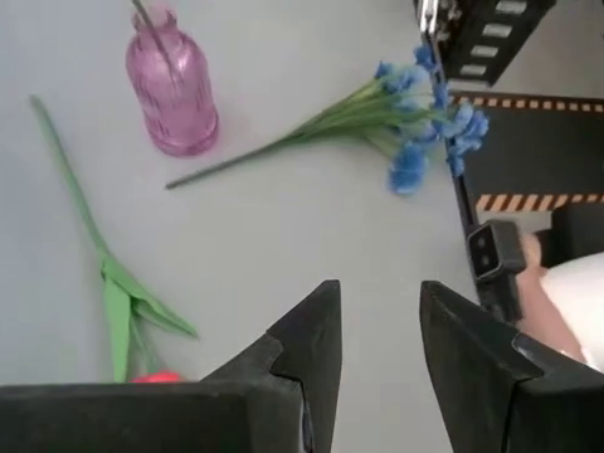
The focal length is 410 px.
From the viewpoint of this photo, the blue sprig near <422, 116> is 38.5 centimeters away.
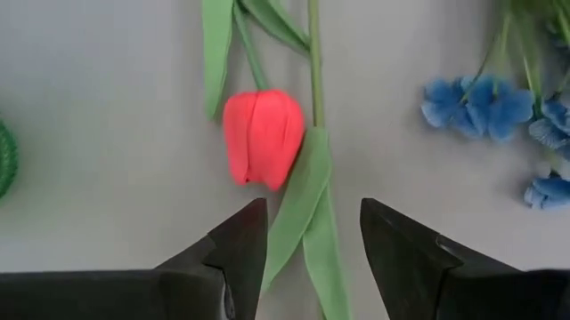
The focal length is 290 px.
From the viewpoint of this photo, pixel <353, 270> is 14.9 centimeters away.
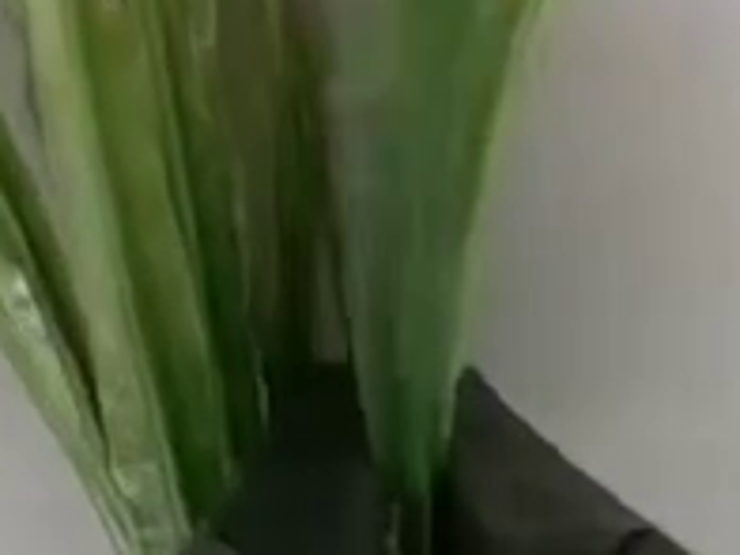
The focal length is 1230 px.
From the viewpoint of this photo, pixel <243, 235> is 10.5 centimeters away.
